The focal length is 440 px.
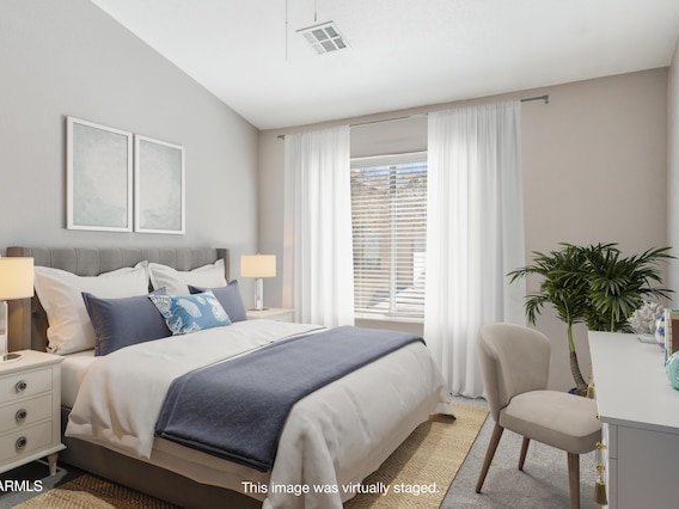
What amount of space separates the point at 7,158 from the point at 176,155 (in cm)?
138

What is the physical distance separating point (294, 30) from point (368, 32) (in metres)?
0.56

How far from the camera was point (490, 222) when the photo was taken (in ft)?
12.7

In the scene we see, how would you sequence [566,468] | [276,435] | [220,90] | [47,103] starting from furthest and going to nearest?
[220,90] → [47,103] → [566,468] → [276,435]

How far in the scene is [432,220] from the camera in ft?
13.4

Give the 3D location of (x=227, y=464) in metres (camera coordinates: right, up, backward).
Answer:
(-0.48, -0.90, -1.91)

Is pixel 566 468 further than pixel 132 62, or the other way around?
pixel 132 62

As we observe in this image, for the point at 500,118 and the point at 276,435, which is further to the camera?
the point at 500,118

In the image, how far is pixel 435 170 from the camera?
409cm

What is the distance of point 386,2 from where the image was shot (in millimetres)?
2946

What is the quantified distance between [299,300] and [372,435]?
8.80 ft

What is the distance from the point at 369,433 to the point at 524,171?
8.81 feet

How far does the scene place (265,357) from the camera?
2480mm

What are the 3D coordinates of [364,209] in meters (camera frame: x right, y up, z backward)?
(0.26, 0.47, -4.67)

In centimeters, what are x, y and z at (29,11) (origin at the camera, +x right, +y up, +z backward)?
(-206, 162, -295)

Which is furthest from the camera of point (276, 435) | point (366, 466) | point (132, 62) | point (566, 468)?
point (132, 62)

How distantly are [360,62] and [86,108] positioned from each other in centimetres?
214

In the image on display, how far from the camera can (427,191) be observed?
4.19 metres

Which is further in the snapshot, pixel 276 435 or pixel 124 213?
pixel 124 213

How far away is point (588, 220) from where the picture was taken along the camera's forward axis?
11.7 ft

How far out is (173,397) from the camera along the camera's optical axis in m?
2.12

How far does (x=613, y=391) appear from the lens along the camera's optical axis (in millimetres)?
1370

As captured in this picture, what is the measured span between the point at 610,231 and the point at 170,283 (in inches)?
138
